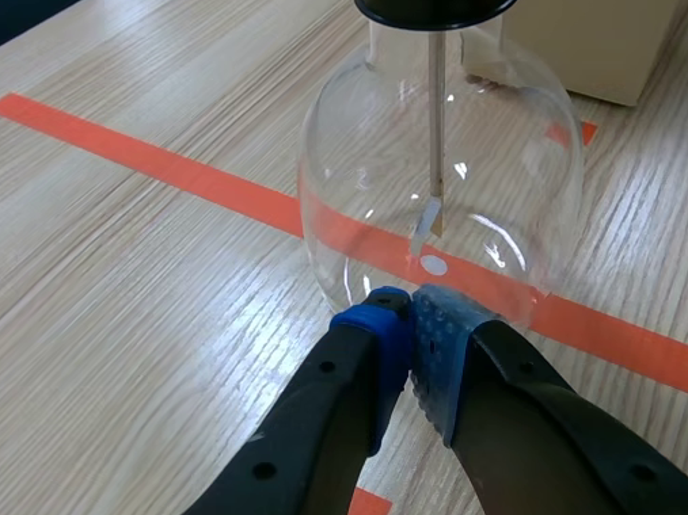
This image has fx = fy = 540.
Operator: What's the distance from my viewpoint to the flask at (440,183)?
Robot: Around 14.3 centimeters
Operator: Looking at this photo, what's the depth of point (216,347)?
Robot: Around 20.7 centimeters
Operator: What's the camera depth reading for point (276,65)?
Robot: Around 33.9 centimeters
